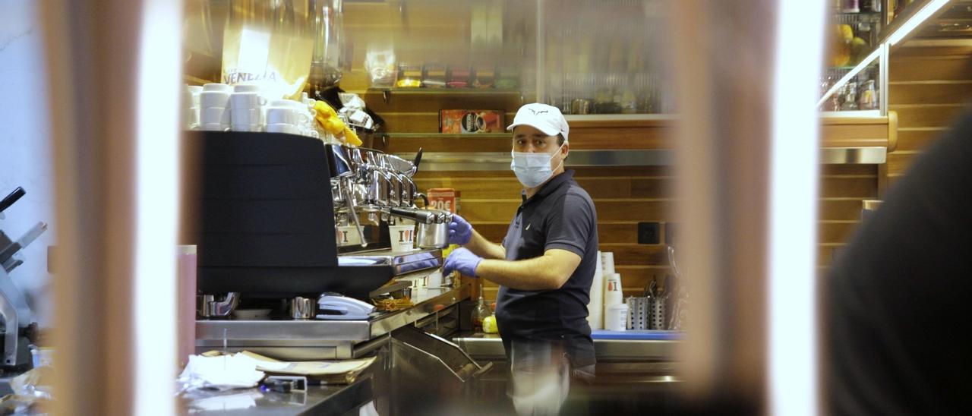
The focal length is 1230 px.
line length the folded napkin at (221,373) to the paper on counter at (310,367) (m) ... 0.4
